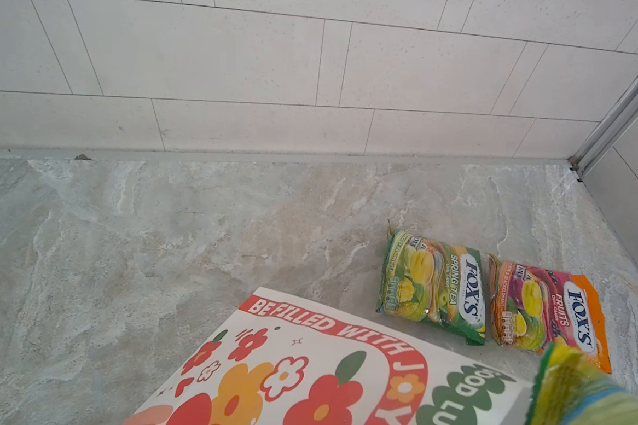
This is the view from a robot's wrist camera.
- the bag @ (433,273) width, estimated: 14.1 centimeters
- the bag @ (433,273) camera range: 48.0 centimeters
